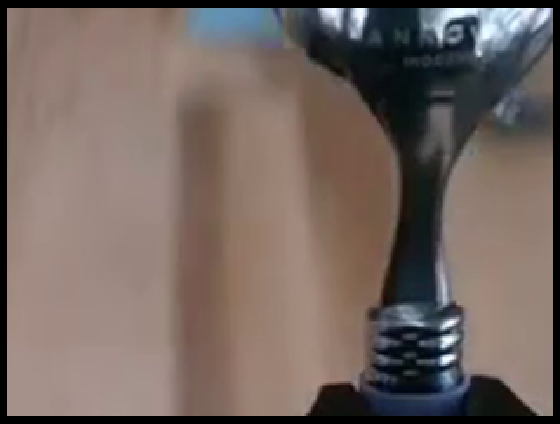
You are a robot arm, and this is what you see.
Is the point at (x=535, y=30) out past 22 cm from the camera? no
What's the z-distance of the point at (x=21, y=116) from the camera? Roughly 30.2 cm.
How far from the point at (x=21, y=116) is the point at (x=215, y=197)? ~7.2 cm
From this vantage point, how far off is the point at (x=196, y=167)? Approximately 29.9 cm.
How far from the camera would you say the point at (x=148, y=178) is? It's roughly 29.2 cm from the lens.
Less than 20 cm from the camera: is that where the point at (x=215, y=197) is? no
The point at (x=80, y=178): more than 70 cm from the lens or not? no
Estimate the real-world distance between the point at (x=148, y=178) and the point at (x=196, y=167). roughly 1.7 cm
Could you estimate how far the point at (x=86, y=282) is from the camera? It's 25.9 cm away.
